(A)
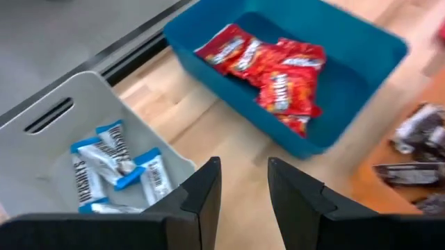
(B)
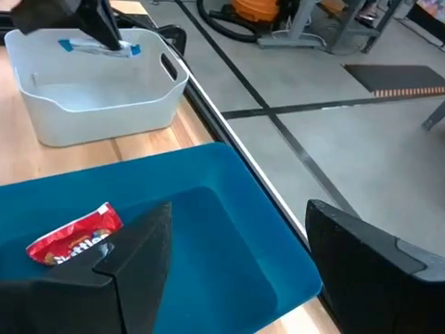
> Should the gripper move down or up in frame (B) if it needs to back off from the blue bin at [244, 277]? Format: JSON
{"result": "up"}
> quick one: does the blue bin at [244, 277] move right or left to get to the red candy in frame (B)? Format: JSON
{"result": "left"}
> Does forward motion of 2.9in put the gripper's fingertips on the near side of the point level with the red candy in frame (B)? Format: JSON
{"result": true}
